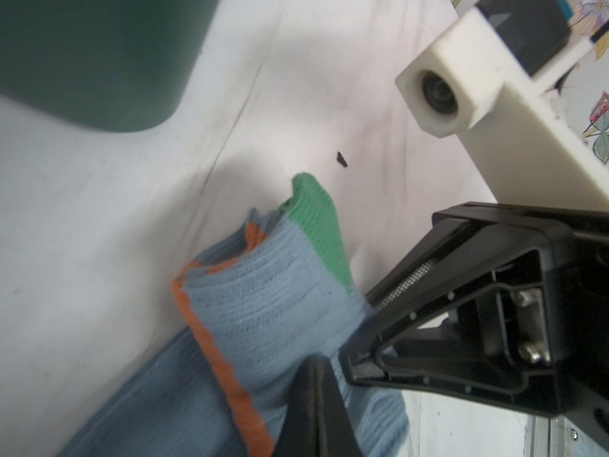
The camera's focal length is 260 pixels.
> depth of the point at (105, 139) relative to the point at (105, 82), how much more
Answer in cm.
2.2 cm
> Need to know if the point at (414, 411) is further from the camera than the point at (356, 53).
no
> Estimate the real-world distance between the point at (105, 139) and the point at (356, 53). Answer in cm.
19.0 cm
